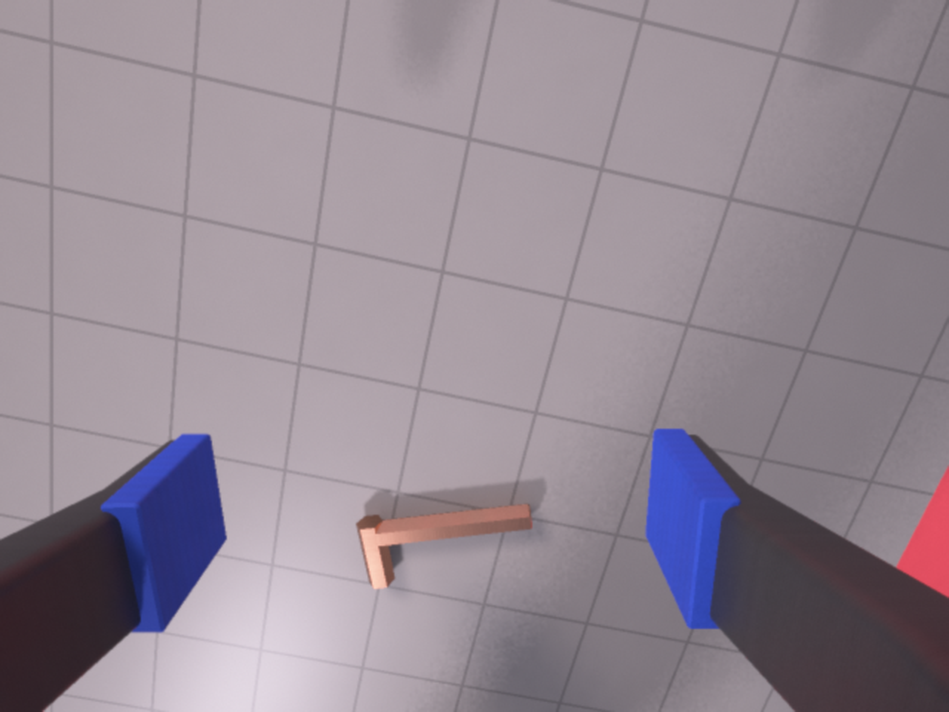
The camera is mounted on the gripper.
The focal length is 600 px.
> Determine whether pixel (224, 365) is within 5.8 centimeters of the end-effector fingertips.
No.
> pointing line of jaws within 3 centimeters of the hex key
No.
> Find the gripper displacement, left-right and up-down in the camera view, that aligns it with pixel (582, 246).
4.0 centimeters to the right and 4.1 centimeters up.
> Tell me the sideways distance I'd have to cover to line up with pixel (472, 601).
For pixel (472, 601): 0.7 centimeters to the right.
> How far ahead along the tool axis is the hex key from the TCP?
Looks like 6.3 centimeters.
